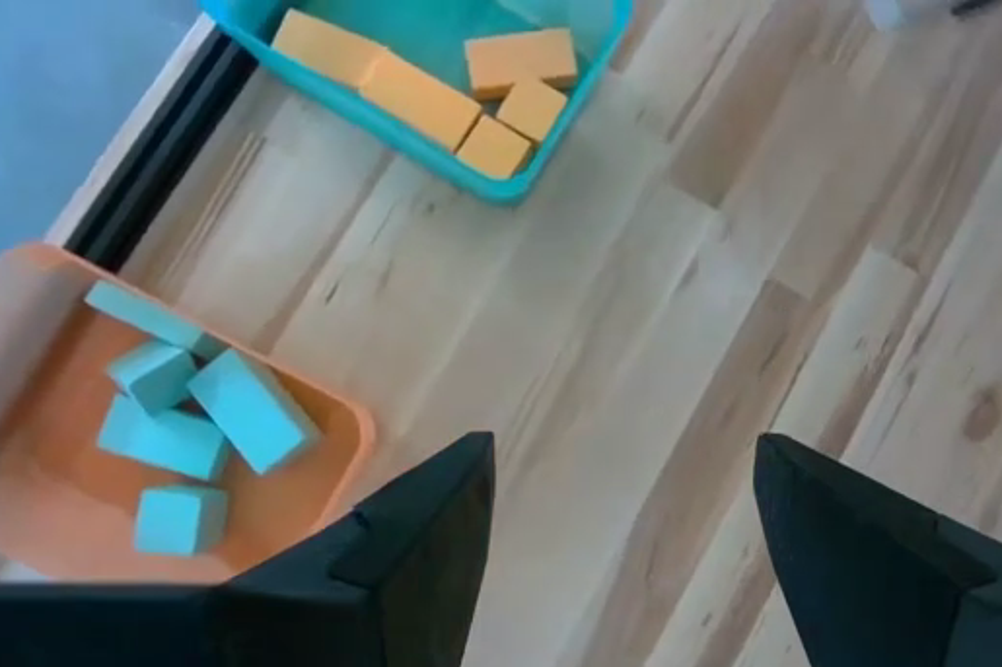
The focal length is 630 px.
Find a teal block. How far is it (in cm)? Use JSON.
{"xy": [181, 512], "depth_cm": 31.0}
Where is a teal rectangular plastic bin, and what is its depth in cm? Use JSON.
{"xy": [425, 39], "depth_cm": 36.8}
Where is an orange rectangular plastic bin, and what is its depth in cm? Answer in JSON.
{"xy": [43, 492], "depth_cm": 32.6}
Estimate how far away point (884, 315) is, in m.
0.372
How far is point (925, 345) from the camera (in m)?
0.371
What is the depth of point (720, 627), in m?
0.351
